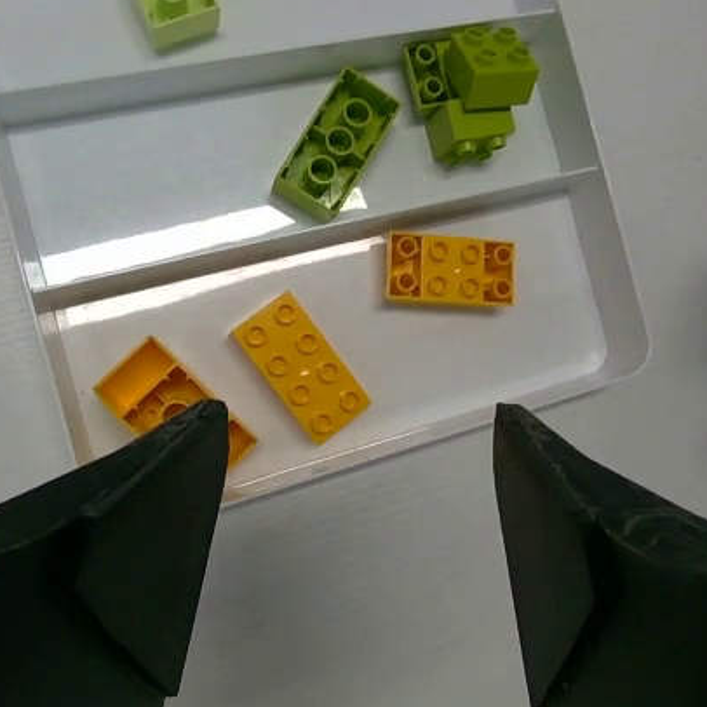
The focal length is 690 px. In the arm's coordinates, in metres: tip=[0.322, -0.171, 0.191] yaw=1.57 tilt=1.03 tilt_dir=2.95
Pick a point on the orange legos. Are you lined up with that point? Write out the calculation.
Orange legos: at (300, 366)
Going straight down, the gripper lands at: (265, 419)
Error right in the picture ≈ 0.013 m
Error up in the picture ≈ 0.023 m
Picture right, in the arm's axes = (cos(yaw), sin(yaw)) = (cos(1.57), sin(1.57)) = (0.001, 1.000)
Picture up, in the arm's axes = (-sin(yaw), cos(yaw)) = (-1.000, 0.001)
Move = error right * picture right + error up * picture up = 0.013 * (0.001, 1.000) + 0.023 * (-1.000, 0.001) = (-0.023, 0.013) m
Target = tip + move = (0.322, -0.171) + (-0.023, 0.013) = (0.299, -0.158) m
Distance to move = sqrt((-0.023)^2 + 0.013^2) = 0.026 m
Lined up (within 0.02 m)? 0.026 >= 0.02, so no
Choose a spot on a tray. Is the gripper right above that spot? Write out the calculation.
Tray: at (570, 335)
Going straight down, the gripper lands at: (265, 419)
Error right in the picture ≈ 0.157 m
Error up in the picture ≈ 0.043 m
Picture right, in the arm's axes = (cos(yaw), sin(yaw)) = (cos(1.57), sin(1.57)) = (0.001, 1.000)
Picture up, in the arm's axes = (-sin(yaw), cos(yaw)) = (-1.000, 0.001)
Move = error right * picture right + error up * picture up = 0.157 * (0.001, 1.000) + 0.043 * (-1.000, 0.001) = (-0.043, 0.157) m
Target = tip + move = (0.322, -0.171) + (-0.043, 0.157) = (0.279, -0.014) m
Distance to move = sqrt((-0.043)^2 + 0.157^2) = 0.163 m
Lined up (within 0.02 m)? 0.163 >= 0.02, so no
